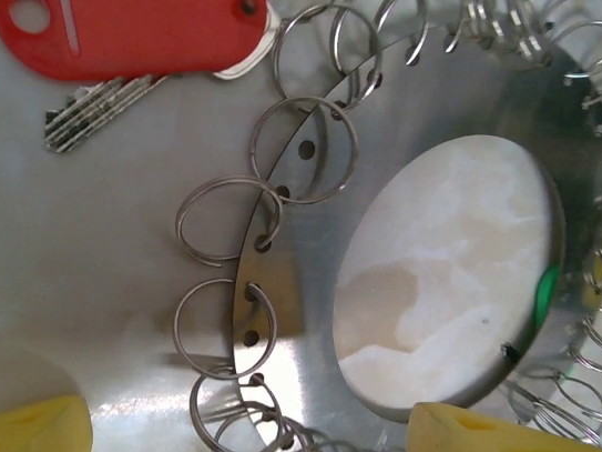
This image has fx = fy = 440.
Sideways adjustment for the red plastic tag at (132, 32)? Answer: 2.2cm to the left
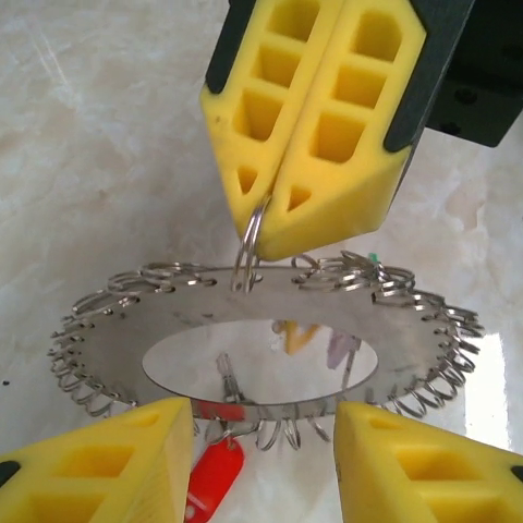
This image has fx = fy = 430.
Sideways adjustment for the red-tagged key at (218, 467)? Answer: 2.4cm to the left
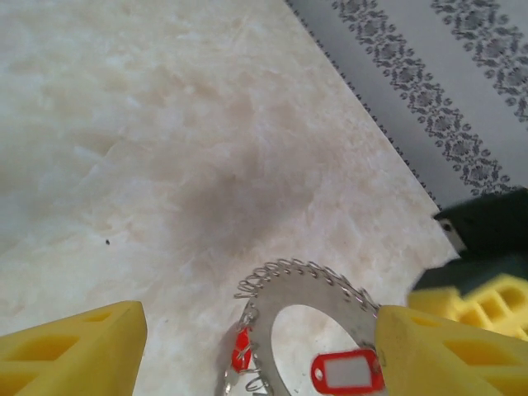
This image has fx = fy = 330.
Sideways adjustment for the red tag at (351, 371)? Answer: 4.9cm to the right
